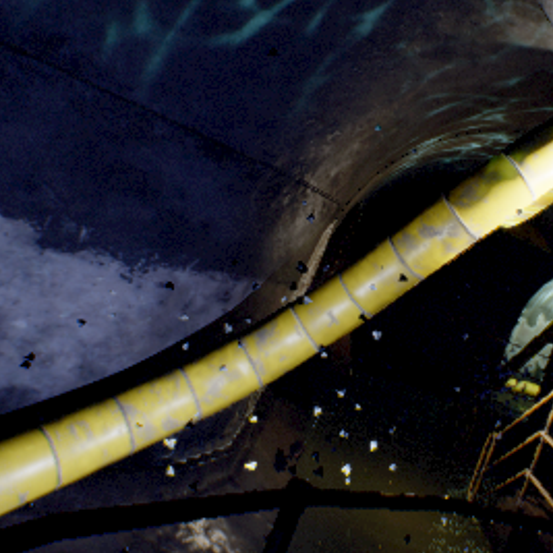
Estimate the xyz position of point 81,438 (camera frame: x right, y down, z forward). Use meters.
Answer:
(-1.16, 0.97, 4.41)

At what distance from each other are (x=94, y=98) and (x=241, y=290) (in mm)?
1976

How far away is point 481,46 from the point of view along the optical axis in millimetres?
4658

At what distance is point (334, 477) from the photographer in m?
8.51

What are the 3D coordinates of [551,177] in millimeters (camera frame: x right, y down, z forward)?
(1872, -678, 4230)

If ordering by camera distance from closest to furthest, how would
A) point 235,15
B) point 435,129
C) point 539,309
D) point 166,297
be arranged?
point 235,15
point 166,297
point 435,129
point 539,309

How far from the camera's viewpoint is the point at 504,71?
5.06 meters

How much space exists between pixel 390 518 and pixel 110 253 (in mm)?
5312

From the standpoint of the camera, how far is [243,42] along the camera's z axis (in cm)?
431

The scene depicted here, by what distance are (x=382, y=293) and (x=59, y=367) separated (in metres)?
2.25

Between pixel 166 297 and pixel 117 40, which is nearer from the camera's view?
pixel 117 40

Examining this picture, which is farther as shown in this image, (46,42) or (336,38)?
(336,38)

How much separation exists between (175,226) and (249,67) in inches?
49.2

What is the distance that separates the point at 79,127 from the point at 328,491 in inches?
122

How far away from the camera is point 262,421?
844 centimetres

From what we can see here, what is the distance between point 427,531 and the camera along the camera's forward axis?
8238 mm

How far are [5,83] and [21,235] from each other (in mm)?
932

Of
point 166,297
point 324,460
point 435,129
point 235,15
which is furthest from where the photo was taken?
point 324,460

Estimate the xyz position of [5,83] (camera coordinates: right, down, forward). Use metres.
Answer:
(-1.50, -1.11, 3.88)

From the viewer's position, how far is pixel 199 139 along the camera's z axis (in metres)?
4.67

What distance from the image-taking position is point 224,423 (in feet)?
20.6

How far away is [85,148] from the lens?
4.32 metres

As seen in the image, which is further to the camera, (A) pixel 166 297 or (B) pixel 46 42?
(A) pixel 166 297
